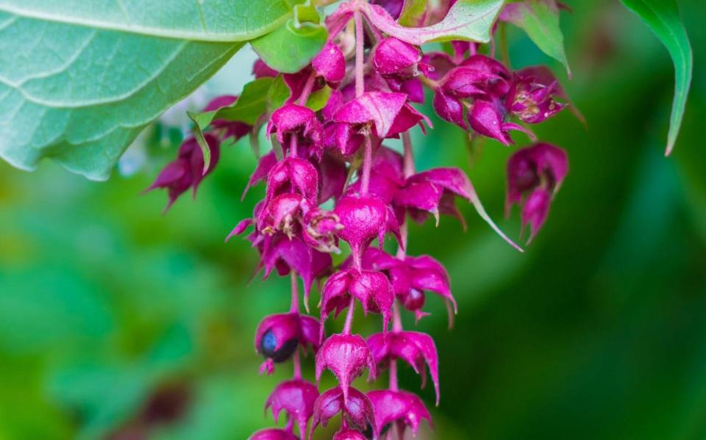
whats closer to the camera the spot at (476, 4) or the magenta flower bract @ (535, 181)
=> spot at (476, 4)
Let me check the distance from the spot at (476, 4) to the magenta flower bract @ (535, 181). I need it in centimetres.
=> 8
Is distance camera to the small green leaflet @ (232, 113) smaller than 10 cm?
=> No
